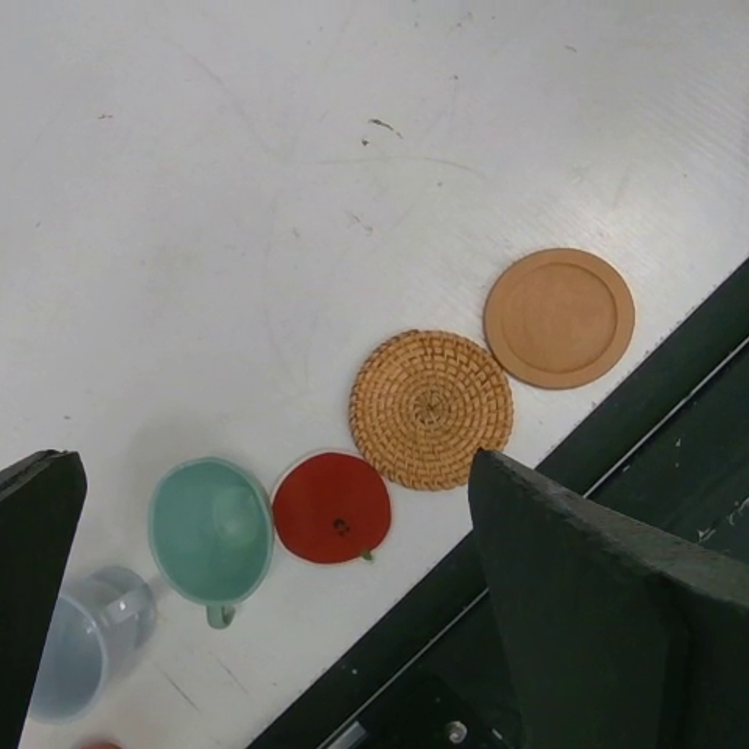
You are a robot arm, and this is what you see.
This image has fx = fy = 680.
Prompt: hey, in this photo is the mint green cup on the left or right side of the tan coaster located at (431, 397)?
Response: left

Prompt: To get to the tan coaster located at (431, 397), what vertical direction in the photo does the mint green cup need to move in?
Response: up

